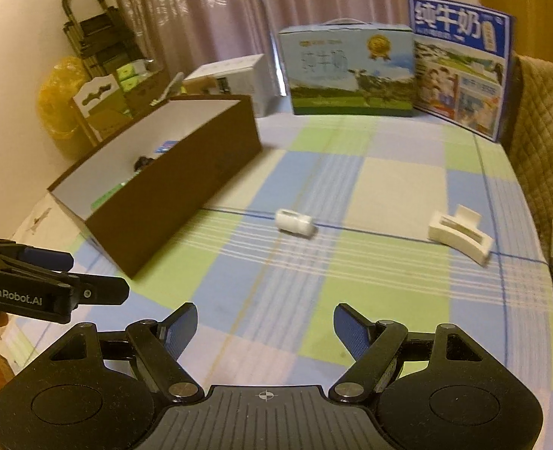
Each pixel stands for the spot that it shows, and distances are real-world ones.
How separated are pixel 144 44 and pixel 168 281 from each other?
6.502 feet

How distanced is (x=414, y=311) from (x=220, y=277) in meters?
0.23

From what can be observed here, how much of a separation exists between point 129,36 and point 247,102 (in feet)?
6.05

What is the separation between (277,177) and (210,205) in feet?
0.39

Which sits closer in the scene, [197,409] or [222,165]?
[197,409]

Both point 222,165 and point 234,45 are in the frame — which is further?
point 234,45

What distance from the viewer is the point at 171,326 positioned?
9.1cm

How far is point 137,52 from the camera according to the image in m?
1.58

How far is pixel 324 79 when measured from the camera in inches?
21.26

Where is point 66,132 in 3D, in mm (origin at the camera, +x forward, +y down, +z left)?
(1212, -545, 1185)

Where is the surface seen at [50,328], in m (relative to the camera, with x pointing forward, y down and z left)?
(0.315, 0.159, 0.357)

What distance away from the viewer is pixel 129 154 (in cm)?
53.2

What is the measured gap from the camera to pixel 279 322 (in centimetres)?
28.5

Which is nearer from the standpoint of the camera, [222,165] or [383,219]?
[383,219]

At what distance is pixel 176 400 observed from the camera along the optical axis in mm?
50

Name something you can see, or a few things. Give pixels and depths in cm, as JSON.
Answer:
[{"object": "white hair clip", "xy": [459, 236], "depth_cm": 28.5}, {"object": "small white bottle", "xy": [295, 222], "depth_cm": 35.7}]

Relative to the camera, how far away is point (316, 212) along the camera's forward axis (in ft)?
1.29

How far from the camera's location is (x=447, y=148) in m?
0.45
